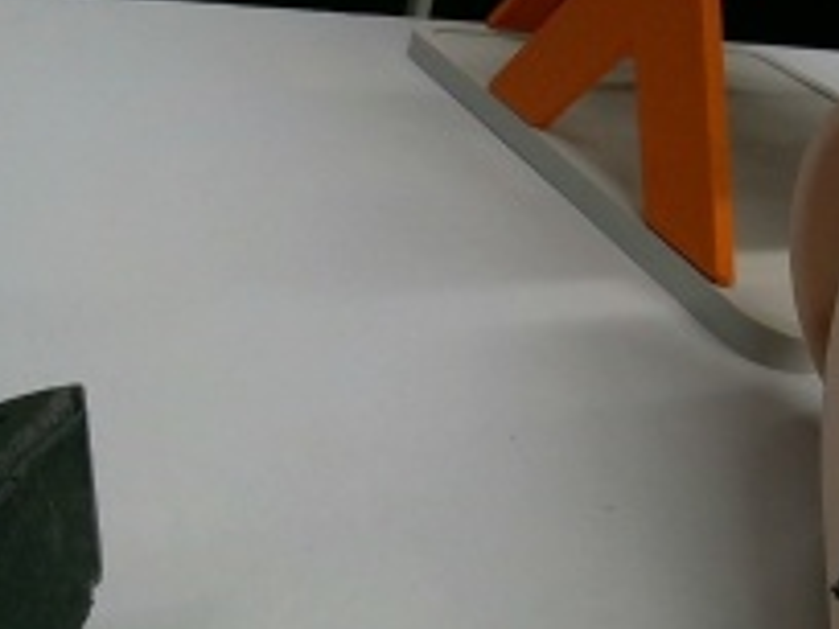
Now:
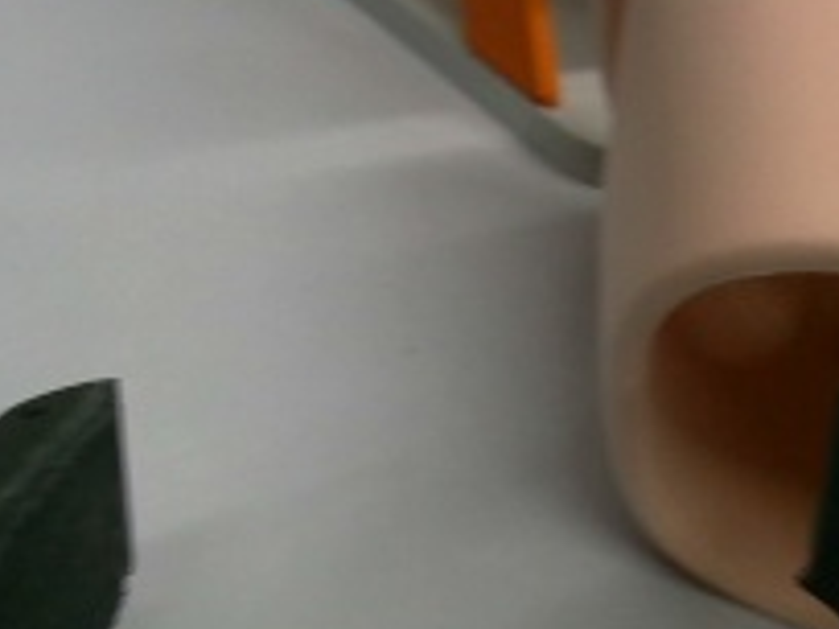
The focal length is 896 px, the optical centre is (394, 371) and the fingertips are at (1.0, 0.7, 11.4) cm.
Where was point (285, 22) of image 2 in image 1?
[471, 178]
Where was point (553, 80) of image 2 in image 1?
[729, 260]
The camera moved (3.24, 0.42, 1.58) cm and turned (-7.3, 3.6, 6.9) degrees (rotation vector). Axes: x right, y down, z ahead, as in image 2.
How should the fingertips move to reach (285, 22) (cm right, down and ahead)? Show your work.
In image 1: (471, 178)
Lens distortion: small
Corrected for the turn = (471, 178) rotated by (7.3, -3.6, -6.9) degrees = (385, 51)
Shift in x = 385 - 285 = 100 px
Pixels from centre = 385 - 394 = -9 px
Depth = (focal length × move right - pixels from centre × move ahead) / shift = (896 × 3.24 - (-9) × 1.58) / 100 = (2903.04 - (-14.22)) / 100 = 2917.26 / 100 = 29.2 cm
Right of the camera = (x - centre x) × depth / focal length = (285 - 394) × 29.2 / 896 = -3.6 cm
Down from the camera = (y - centre y) × depth / focal length = (22 - 371) × 29.2 / 896 = -11.4 cm
Offset = (right, down, depth) - fingertips = (-3.6, -11.4, 29.2) - (1.0, 0.7, 11.4) = (-4.6, -12.1, 17.8) cm
Between the fingers? no
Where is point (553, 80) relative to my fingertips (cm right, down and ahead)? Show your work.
In image 1: (729, 260)
Lens distortion: small
Corrected for the turn = (729, 260) rotated by (7.3, -3.6, -6.9) degrees = (652, 109)
Shift in x = 652 - 553 = 99 px
Pixels from centre = 652 - 394 = 258 px
Depth = (focal length × move right - pixels from centre × move ahead) / shift = (896 × 3.24 - 258 × 1.58) / 99 = (2903.04 - 407.64) / 99 = 2495.4 / 99 = 25.2 cm
Right of the camera = (x - centre x) × depth / focal length = (553 - 394) × 25.2 / 896 = 4.5 cm
Down from the camera = (y - centre y) × depth / focal length = (80 - 371) × 25.2 / 896 = -8.2 cm
Offset = (right, down, depth) - fingertips = (4.5, -8.2, 25.2) - (1.0, 0.7, 11.4) = (3.5, -8.9, 13.8) cm
Between the fingers? no
